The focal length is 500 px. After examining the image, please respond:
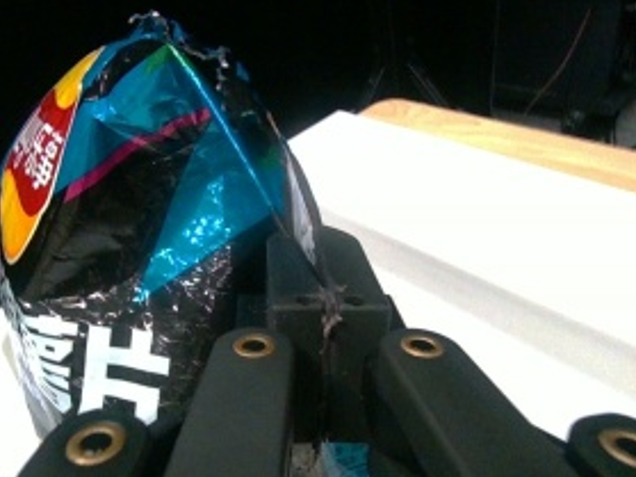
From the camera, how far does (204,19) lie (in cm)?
104.3

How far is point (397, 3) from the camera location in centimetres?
129.2

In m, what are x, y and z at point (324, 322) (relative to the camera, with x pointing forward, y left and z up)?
(0.083, -0.001, -0.014)

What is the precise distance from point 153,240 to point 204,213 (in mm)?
13

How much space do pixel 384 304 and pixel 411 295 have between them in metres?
0.208

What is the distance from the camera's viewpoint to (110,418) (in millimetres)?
58

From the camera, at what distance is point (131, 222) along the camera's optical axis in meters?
0.102

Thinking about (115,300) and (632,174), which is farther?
(632,174)

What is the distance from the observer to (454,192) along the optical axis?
1.185 ft

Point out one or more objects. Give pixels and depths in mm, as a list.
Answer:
- bag (119, 224): 102 mm

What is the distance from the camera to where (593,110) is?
1.398 meters

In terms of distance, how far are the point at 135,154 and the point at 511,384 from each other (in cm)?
20.8

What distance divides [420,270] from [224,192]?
0.196m

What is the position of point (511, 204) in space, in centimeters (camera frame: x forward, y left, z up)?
(34.2, -12.5, 2.2)

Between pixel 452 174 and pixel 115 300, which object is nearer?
pixel 115 300

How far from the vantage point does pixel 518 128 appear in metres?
0.450

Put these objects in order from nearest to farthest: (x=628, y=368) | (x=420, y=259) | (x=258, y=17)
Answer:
(x=628, y=368), (x=420, y=259), (x=258, y=17)

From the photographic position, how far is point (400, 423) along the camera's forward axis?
6.7 cm
